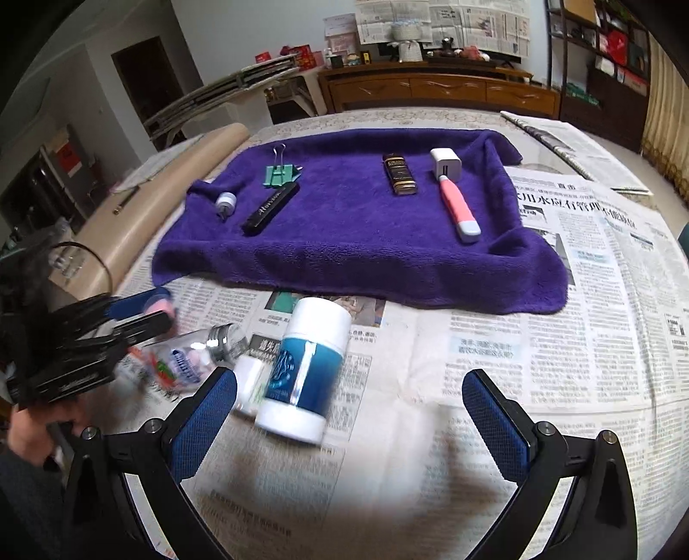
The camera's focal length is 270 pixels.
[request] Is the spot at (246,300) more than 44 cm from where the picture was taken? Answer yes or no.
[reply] No.
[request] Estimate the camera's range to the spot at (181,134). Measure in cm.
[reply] I'd say 134.6 cm.
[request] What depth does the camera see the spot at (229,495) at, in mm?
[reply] 116 mm from the camera.
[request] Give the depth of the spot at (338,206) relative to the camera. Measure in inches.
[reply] I'd say 9.5 in.
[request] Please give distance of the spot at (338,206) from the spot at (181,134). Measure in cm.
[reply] Estimated: 193.3 cm.
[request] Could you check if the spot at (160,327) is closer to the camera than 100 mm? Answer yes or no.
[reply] No.
